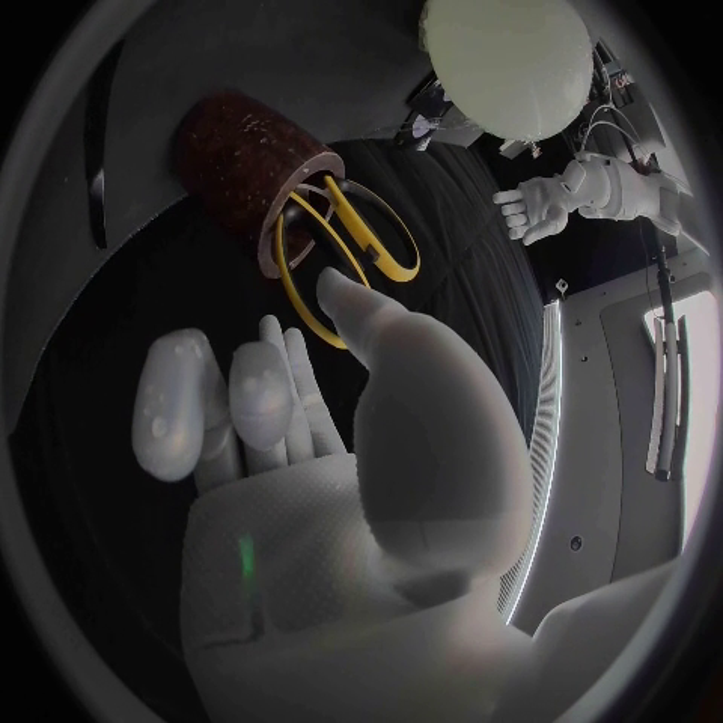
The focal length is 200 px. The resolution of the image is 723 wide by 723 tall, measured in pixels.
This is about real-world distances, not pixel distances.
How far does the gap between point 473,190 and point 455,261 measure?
927 millimetres

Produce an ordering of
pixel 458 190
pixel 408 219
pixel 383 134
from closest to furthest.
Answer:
pixel 383 134 < pixel 408 219 < pixel 458 190

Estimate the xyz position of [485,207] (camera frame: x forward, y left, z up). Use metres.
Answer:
(1.351, -1.112, 1.066)

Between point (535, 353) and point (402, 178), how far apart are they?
1825 millimetres

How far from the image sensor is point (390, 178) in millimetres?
735

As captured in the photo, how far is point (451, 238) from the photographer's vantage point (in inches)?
35.99

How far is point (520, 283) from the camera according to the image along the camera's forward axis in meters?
1.526

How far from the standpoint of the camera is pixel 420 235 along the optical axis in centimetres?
77.8

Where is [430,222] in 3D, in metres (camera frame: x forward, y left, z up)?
(0.834, -0.345, 0.524)

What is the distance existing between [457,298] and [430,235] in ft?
0.869

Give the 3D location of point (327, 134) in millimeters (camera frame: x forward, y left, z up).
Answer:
(201, 38, 238)

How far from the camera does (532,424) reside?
1.293m

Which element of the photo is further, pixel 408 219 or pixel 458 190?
pixel 458 190

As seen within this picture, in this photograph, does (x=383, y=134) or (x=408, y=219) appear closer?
(x=383, y=134)

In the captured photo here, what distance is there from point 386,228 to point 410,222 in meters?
0.173

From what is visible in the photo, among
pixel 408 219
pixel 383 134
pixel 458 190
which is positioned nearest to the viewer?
pixel 383 134

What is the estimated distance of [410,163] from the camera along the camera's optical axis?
2.753ft

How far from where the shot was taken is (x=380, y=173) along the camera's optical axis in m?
0.703

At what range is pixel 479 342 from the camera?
3.050 ft

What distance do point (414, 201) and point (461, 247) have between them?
36.2 cm

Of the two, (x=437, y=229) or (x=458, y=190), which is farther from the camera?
(x=458, y=190)

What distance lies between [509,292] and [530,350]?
54.6 centimetres

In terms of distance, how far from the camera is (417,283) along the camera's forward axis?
28.57 inches
